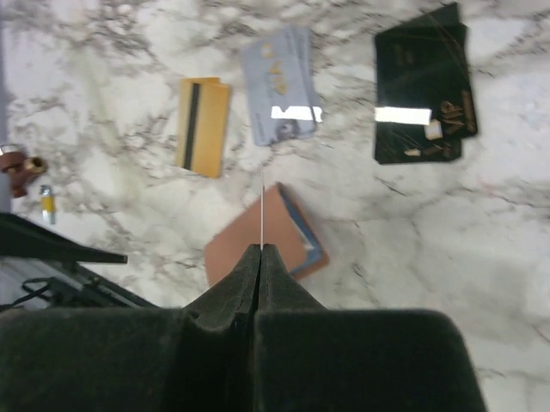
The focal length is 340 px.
> If the black card located at (423,83) and the silvery-grey card located at (279,83) were packed into a tray keeping their left-to-right order from the photo, which end would the black card located at (423,83) go in, right or left?
A) right B) left
A
> Would a camera move just long enough to touch the gold striped card located at (204,126) be too short to touch the black card located at (423,83)?
A) no B) yes
A
> Which direction, right or left as seen by the camera, moves the black card located at (423,83) horizontally farther from the silvery-grey card located at (279,83)?
A) right B) left
A
> Would a depth camera at this viewpoint give the black card located at (423,83) a lesser depth reading than the gold striped card located at (204,126)?
A) no B) yes
B
